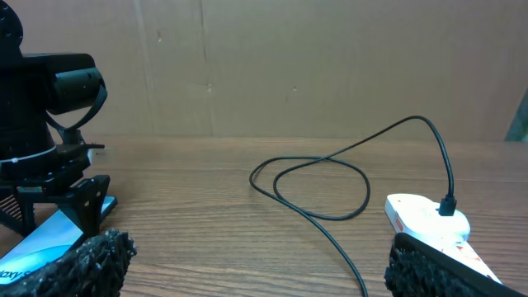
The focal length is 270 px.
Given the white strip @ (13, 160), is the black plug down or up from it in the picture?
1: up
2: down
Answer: 2
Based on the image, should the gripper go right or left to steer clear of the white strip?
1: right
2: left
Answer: 1
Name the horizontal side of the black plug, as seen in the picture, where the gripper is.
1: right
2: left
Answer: 2
